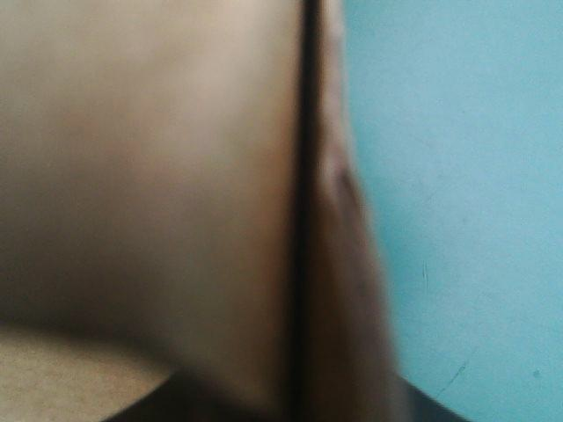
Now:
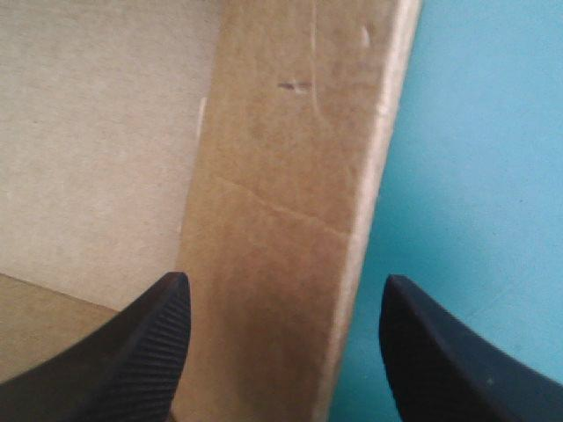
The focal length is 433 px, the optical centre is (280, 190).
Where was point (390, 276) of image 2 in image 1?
on the gripper
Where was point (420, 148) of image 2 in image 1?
[391, 77]
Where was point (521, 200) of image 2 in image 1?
[463, 112]
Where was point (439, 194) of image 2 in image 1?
[405, 111]
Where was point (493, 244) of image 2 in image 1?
[445, 145]
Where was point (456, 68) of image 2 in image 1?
[415, 17]
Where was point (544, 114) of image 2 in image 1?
[478, 48]
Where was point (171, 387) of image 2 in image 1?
on the gripper
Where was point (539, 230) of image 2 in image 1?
[477, 132]
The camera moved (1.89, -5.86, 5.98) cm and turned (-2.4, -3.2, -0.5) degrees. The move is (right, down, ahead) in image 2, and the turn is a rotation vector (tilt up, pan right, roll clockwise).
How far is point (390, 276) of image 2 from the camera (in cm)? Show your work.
Same point in image 1: it moves with the camera, so can't triangulate
Depth by eye ≈ 11.7 cm
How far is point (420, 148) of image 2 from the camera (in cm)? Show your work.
Same point in image 1: (391, 77)
Lens distortion: small
Corrected for the turn = (391, 77) rotated by (2.4, 3.2, 0.5) degrees = (420, 56)
Shift in y = 56 - 148 = -92 px
Pixels from centre = 56 - 190 = -134 px
Depth = (focal length * move down - pixels from centre * move ahead) / shift = (433 * (-5.86) - (-134) * 5.98) / (-92) = (-2537.38 - (-801.32)) / (-92) = -1736.06 / (-92) = 18.9 cm
